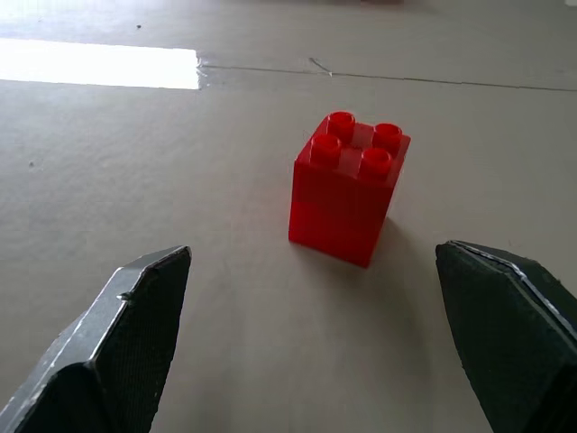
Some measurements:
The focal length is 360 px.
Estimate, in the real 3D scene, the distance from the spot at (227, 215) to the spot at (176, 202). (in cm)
My estimate is 2.2cm.
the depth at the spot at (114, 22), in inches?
About 11.3in.
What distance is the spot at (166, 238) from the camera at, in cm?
Looks like 13.2cm.
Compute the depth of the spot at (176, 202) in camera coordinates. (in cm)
Its depth is about 14.6cm.
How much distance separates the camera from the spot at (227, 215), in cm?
It's about 14.4cm away.
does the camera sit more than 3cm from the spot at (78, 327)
yes
